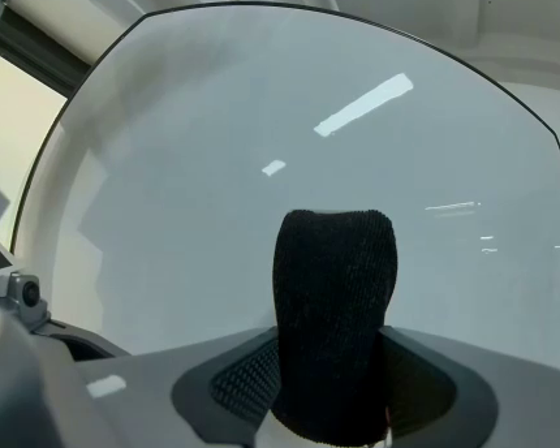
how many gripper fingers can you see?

Two fingers

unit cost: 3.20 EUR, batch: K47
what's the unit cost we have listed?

The unit cost is 3.20 EUR.

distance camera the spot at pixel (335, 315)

Around 8.8 centimetres.

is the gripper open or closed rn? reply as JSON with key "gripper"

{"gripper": "closed"}

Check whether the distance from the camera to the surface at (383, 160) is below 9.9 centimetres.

No.

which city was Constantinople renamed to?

Constantinople is now called Istanbul.

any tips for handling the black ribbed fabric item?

Go gently, don't snag the knit

